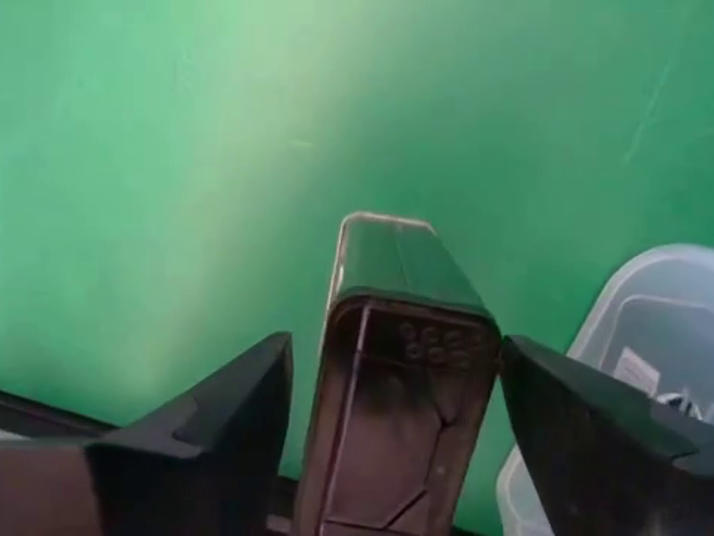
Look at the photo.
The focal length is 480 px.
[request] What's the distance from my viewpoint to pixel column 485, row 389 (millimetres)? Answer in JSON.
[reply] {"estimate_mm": 90}
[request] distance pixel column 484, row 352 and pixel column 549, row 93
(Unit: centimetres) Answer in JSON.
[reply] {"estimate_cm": 10.5}
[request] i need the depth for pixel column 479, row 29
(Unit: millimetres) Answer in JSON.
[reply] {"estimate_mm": 150}
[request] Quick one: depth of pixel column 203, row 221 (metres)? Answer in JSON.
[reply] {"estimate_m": 0.166}
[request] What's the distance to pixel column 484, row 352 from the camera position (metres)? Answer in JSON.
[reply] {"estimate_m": 0.088}
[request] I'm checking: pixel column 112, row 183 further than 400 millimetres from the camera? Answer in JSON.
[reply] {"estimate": false}
